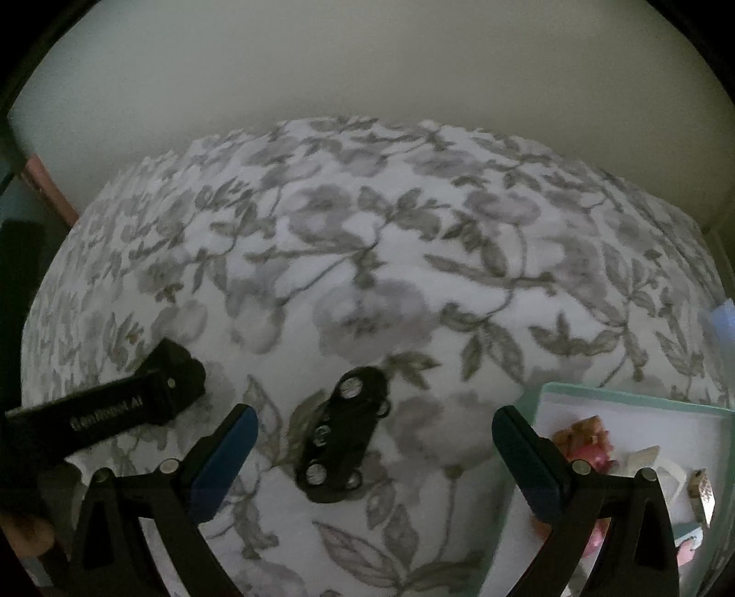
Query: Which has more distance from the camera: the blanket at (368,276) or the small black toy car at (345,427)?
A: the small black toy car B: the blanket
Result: B
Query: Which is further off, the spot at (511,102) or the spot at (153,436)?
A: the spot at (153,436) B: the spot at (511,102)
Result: B
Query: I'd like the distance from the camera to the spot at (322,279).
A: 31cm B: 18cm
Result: B
